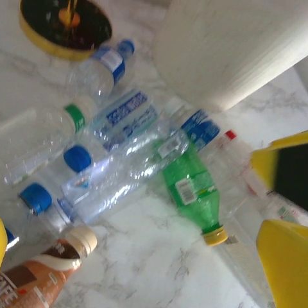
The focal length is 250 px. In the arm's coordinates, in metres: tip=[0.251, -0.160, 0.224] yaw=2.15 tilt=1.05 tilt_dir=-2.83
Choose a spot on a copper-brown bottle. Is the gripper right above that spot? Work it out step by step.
Copper-brown bottle: pixel (46, 269)
Where the gripper would land: (56, 260)
Error right in the image ≈ -0.008 m
Error up in the image ≈ -0.008 m
Image right, in the arm's axes = (cos(yaw), sin(yaw)) = (cos(2.15), sin(2.15)) = (-0.547, 0.837)
Image up, in the arm's axes = (-sin(yaw), cos(yaw)) = (-0.837, -0.547)
Move = error right × image right + error up × image up = -0.008 × (-0.547, 0.837) + (-0.008) × (-0.837, -0.547) = (0.011, -0.002) m
Target = tip + move = (0.251, -0.160) + (0.011, -0.002) = (0.262, -0.162) m
Distance to move = √(0.011² + (-0.002)²) = 0.011 m
Lined up (within 0.02 m)? 0.011 < 0.02, so yes
